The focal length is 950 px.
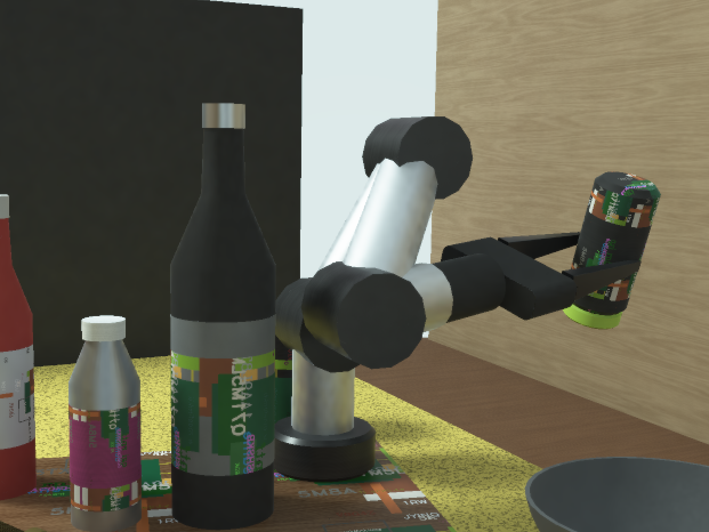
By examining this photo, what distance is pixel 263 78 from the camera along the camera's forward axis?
1.254 meters

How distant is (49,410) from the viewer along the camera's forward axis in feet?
3.205

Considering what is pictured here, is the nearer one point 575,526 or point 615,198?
point 575,526

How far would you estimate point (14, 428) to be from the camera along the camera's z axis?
0.728 metres

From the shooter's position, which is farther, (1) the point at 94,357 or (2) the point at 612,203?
(2) the point at 612,203

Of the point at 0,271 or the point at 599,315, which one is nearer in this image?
the point at 0,271

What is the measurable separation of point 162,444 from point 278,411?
10.9 cm

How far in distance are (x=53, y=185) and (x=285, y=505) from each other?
1.949ft

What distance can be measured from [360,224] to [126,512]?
0.900 ft

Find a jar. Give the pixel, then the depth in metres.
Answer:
(612, 242), 0.872 metres

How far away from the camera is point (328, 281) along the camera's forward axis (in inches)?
27.56

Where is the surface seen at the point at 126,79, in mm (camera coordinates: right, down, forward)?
(-281, -230, 1174)

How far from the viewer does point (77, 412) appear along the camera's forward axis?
0.665m

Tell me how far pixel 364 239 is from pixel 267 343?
110 mm

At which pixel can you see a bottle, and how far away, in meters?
[223,345], 0.663 meters

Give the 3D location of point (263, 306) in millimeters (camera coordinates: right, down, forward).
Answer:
(-65, 29, 676)

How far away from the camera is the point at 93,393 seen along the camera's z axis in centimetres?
65.9

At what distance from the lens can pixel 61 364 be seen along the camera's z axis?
117.9 centimetres

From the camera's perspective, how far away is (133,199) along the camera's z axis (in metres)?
1.196
